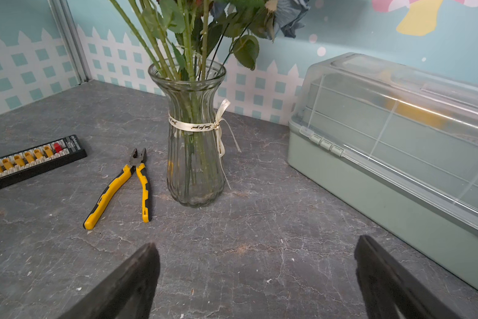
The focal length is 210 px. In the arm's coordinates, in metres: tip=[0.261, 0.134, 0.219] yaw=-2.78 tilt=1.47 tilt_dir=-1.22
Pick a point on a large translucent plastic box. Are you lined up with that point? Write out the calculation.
Large translucent plastic box: pixel (426, 153)
Spot straight below the gripper: below the picture
Offset right in the picture ≈ 0.240 m
Offset up in the picture ≈ 0.180 m
Picture right, in the arm's axes = (cos(yaw), sin(yaw)) = (cos(-2.78), sin(-2.78)) = (-0.935, -0.354)
Picture up, in the arm's axes = (-sin(yaw), cos(yaw)) = (0.354, -0.935)
Move = offset right × picture right + offset up × picture up = 0.240 × (-0.935, -0.354) + 0.180 × (0.354, -0.935) = (-0.161, -0.253) m
Goal = tip + move = (0.261, 0.134) + (-0.161, -0.253) = (0.100, -0.119) m
Distance to move = √((-0.161)² + (-0.253)²) = 0.300 m
Lined up (within 0.02 m)? 0.300 ≥ 0.02, so no
